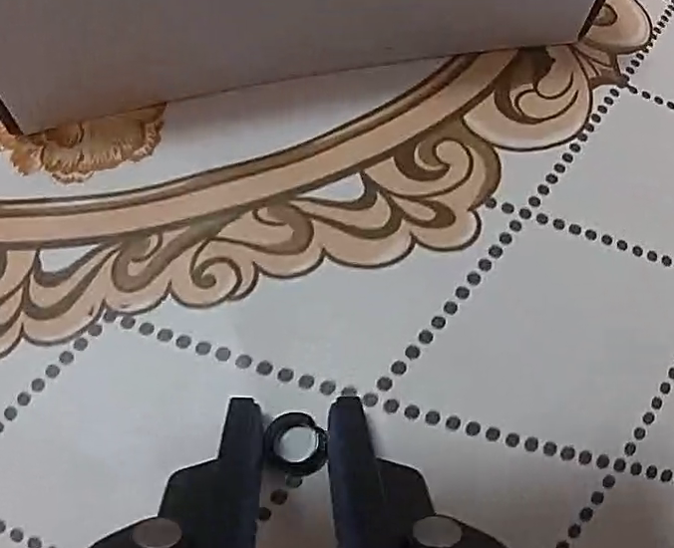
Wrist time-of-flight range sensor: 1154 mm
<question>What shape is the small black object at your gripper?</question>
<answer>It is shaped like a ring.</answer>
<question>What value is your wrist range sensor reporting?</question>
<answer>My wrist range sensor is reporting 1154 mm.</answer>
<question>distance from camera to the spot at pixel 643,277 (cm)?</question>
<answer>Approx. 14.7 centimetres</answer>
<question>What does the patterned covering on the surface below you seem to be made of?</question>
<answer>It seems to be made of smooth plastic or vinyl.</answer>
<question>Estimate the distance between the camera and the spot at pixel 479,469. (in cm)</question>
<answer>Approx. 12.7 centimetres</answer>
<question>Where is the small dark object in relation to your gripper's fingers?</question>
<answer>Between the two fingers.</answer>
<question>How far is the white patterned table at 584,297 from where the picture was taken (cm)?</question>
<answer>Approx. 14.4 centimetres</answer>
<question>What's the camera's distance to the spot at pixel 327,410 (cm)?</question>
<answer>Approx. 13.1 centimetres</answer>
